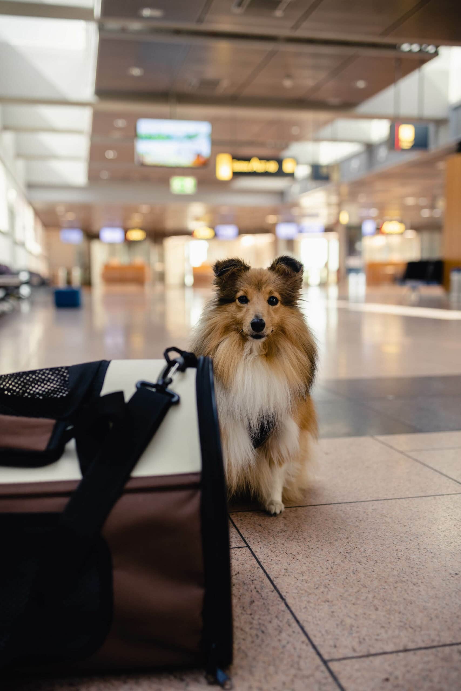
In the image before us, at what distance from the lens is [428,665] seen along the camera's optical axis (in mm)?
1396

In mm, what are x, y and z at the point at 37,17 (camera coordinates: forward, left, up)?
(8750, 2826, 4810)

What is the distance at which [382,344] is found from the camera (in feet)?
24.4

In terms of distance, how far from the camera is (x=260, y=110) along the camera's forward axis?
1314cm

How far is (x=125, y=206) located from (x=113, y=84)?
53.3ft

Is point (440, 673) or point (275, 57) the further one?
point (275, 57)

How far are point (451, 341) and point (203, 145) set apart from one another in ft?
26.3

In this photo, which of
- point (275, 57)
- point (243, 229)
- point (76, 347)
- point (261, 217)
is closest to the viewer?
point (76, 347)

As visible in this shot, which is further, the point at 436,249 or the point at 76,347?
the point at 436,249

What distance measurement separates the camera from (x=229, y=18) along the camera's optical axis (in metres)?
8.41

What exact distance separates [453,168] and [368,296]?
232 inches

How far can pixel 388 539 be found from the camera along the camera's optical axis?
6.87ft

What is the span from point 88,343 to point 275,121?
10.3 metres

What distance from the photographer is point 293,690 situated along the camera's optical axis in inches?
52.0

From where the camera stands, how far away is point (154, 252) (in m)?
46.6

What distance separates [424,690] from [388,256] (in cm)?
4576

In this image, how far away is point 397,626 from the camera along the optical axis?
5.13ft

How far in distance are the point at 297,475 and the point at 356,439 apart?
1.02 meters

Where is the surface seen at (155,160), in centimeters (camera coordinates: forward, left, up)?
(1330, 168, 413)

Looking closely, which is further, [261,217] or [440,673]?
[261,217]

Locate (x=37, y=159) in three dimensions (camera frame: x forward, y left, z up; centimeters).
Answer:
(2397, 774, 750)

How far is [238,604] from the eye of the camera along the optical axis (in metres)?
1.69

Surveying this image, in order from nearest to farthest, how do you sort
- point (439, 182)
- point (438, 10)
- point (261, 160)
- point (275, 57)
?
1. point (438, 10)
2. point (275, 57)
3. point (261, 160)
4. point (439, 182)
